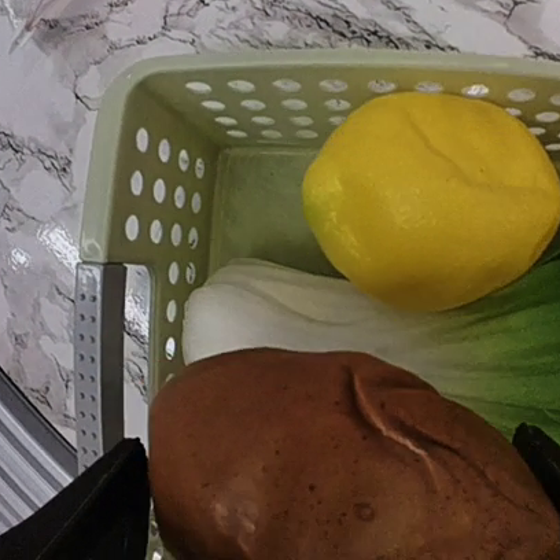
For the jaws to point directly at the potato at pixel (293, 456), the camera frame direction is up.
